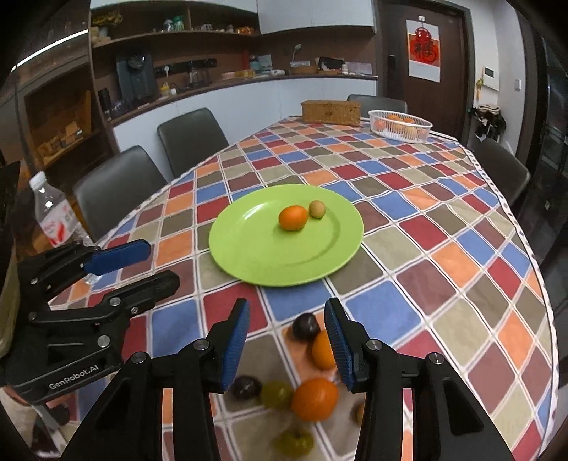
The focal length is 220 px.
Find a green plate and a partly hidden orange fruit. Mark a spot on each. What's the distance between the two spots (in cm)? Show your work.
Green plate: at (249, 245), depth ≈ 30.4 cm
Partly hidden orange fruit: at (293, 218), depth ≈ 29.6 cm
Gap in the image plane ≈ 7.1 cm
Depth gap = 30.4 − 29.6 = 0.8 cm
Distance = √(gap in the image plane² + depth gap²) = √(7.1² + 0.8²) = 7.1 cm
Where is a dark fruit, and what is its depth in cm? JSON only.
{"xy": [304, 327], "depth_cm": 19.1}
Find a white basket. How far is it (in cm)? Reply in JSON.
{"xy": [417, 132], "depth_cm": 59.1}
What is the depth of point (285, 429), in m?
0.14
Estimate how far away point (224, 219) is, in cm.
33.4
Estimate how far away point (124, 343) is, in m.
0.20
